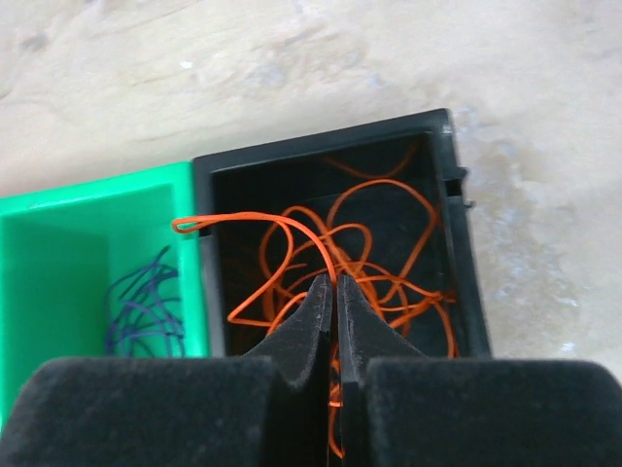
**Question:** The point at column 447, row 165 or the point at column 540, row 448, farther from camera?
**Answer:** The point at column 447, row 165.

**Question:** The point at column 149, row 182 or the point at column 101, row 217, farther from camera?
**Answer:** The point at column 101, row 217.

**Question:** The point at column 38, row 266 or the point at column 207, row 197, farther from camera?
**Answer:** The point at column 38, row 266.

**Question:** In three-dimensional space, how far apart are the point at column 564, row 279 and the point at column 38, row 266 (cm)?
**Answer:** 29.4 centimeters.

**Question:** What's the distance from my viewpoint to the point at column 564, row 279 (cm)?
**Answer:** 22.6 centimeters.

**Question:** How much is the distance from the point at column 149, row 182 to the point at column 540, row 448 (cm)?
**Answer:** 20.6 centimeters.

